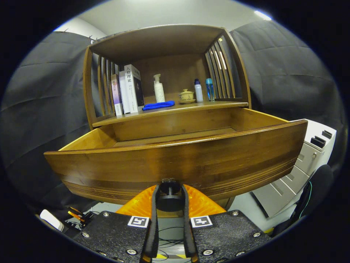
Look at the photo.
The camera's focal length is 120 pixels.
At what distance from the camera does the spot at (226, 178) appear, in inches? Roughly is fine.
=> Around 6in
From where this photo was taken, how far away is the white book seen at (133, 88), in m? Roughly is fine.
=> Around 0.47m
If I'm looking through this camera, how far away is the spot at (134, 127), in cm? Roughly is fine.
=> Around 44cm
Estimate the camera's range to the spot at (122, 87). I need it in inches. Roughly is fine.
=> Around 19in
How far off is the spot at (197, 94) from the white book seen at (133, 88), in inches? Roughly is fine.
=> Around 12in
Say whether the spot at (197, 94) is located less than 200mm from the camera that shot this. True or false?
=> False
